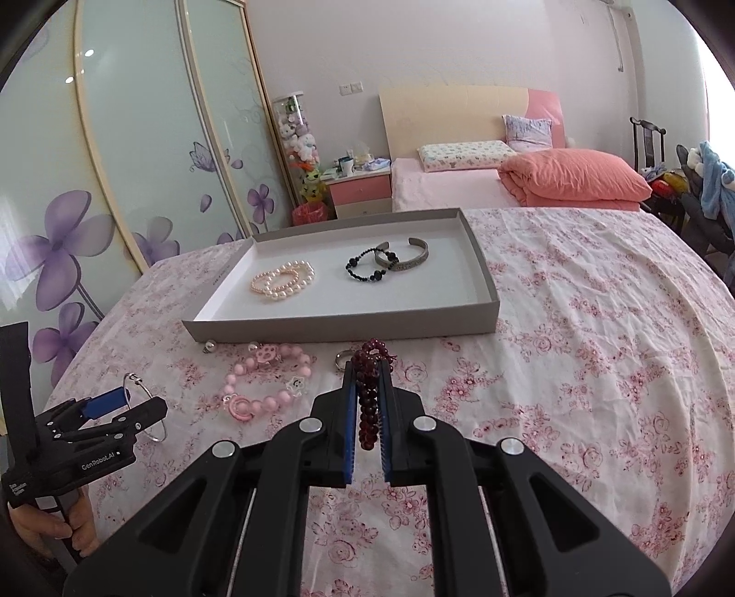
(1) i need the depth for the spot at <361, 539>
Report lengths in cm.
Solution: 12.1
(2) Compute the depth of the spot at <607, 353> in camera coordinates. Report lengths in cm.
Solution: 17.4
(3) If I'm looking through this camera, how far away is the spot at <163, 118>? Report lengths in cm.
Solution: 87.1
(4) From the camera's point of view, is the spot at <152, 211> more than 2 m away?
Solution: No
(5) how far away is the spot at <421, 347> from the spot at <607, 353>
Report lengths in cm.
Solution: 17.1
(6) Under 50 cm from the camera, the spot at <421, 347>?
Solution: Yes
